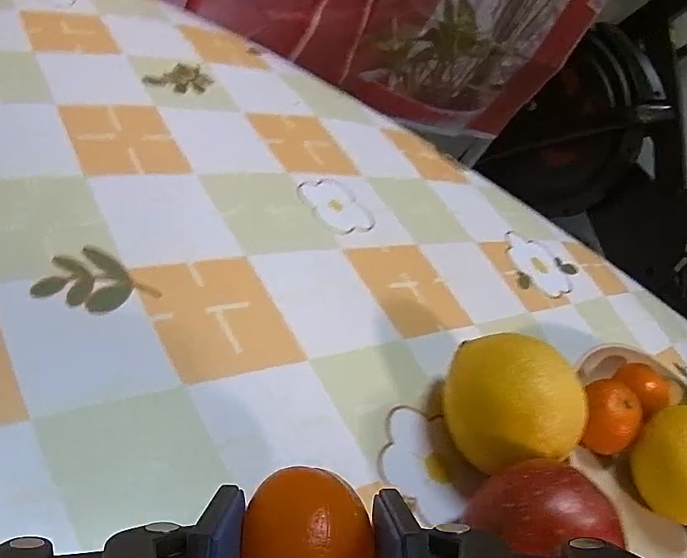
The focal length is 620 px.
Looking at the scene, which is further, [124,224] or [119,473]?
[124,224]

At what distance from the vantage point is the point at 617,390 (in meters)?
0.281

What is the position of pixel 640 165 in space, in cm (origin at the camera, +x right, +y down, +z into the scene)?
(65.6, -26.6, 124.5)

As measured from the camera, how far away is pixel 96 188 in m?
0.249

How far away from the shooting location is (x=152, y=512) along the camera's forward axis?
17.0 centimetres

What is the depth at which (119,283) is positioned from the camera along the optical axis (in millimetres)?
222

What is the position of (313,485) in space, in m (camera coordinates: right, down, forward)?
(-0.007, 0.047, 0.137)

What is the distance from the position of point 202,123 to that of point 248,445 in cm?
18.8

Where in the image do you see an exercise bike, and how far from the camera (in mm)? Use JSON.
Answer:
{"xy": [670, 236], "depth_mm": 1070}

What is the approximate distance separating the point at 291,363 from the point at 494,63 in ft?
3.465

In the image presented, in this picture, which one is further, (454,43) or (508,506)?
(454,43)

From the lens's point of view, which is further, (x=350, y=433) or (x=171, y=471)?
(x=350, y=433)

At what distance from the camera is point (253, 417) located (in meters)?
0.211

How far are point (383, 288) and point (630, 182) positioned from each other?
3.758ft

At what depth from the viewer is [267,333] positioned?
0.241 meters

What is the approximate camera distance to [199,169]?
29.1cm

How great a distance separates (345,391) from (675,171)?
115.3cm

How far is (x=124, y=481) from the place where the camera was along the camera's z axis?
17.2 cm
